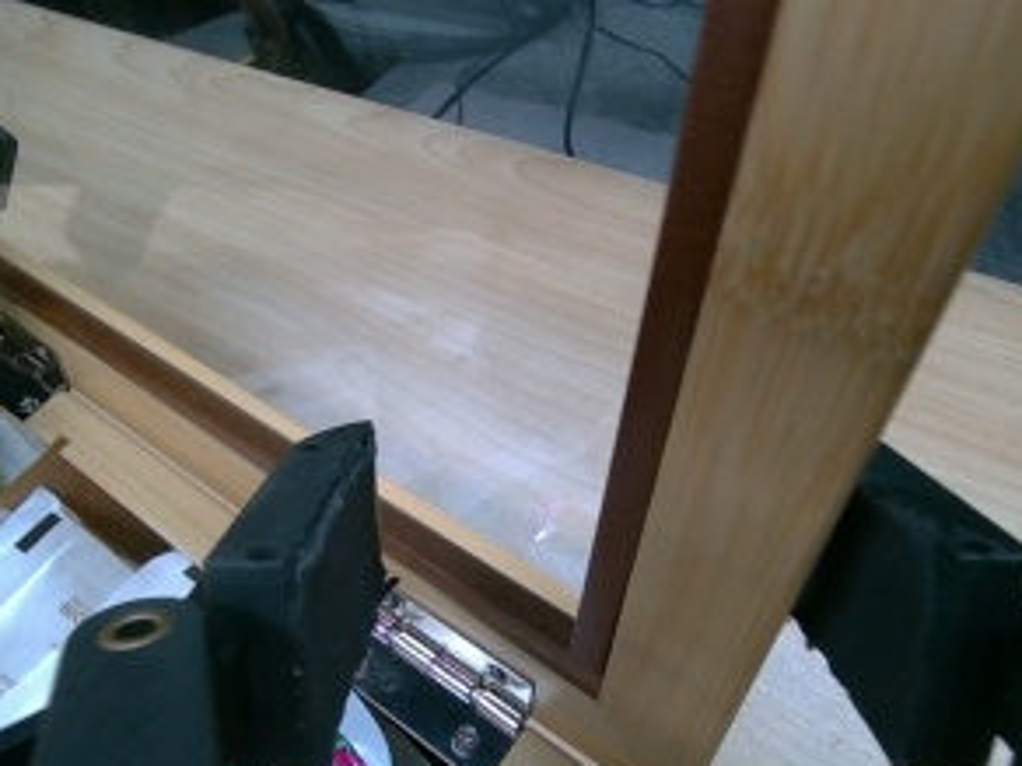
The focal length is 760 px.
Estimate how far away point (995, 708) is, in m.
0.07
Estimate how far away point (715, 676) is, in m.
0.09
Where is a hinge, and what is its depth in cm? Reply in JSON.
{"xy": [446, 690], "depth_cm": 13.1}
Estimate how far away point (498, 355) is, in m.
0.27
